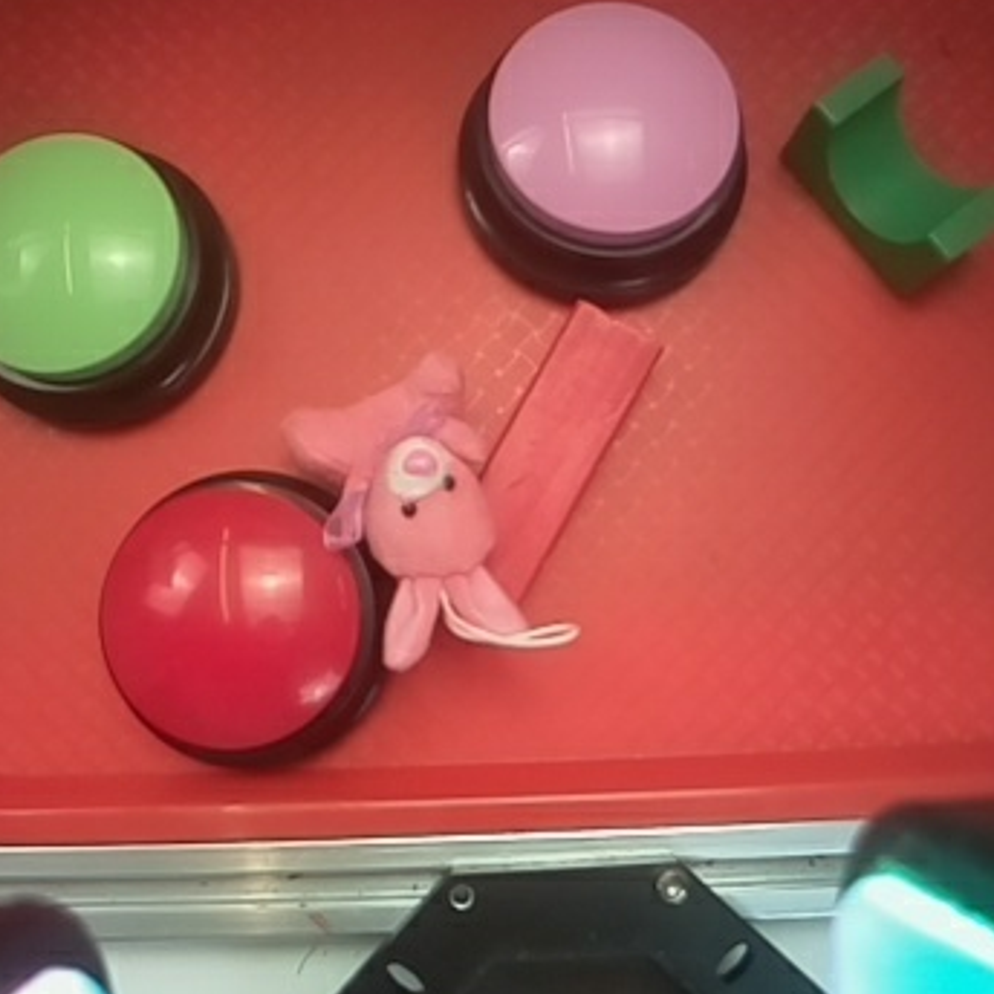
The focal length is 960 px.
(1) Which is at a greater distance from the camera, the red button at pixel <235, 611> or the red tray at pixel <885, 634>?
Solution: the red tray
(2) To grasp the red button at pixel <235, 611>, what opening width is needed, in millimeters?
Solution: 73 mm
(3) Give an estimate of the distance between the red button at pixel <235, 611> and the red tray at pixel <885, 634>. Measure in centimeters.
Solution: 19.1 cm
